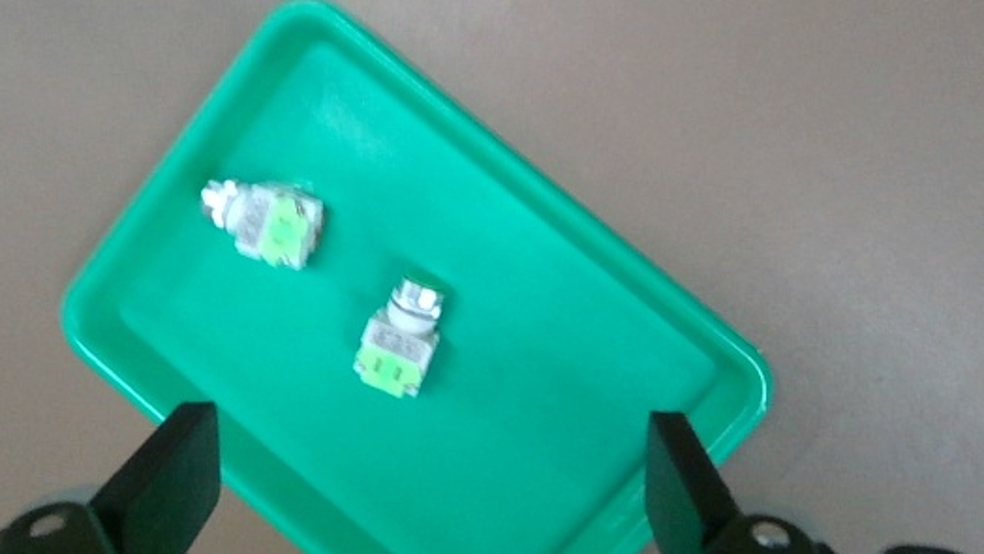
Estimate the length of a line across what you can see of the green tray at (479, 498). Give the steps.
True span ≈ 34.0 cm
Edges: (167, 154), (644, 544)
Span in pixels = √((644 - 167)² + (544 - 154)²) = 616 px
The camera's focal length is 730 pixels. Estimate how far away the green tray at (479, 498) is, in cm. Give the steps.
Depth = focal length × true span / span in pixels = 730 × 34.0 / 616 = 40.3 cm
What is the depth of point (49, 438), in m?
0.454
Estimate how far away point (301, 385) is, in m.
0.433
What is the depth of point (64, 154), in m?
0.438
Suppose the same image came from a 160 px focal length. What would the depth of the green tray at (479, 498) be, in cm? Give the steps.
Depth = focal length × true span / span in pixels = 160 × 34.0 / 616 = 8.8 cm
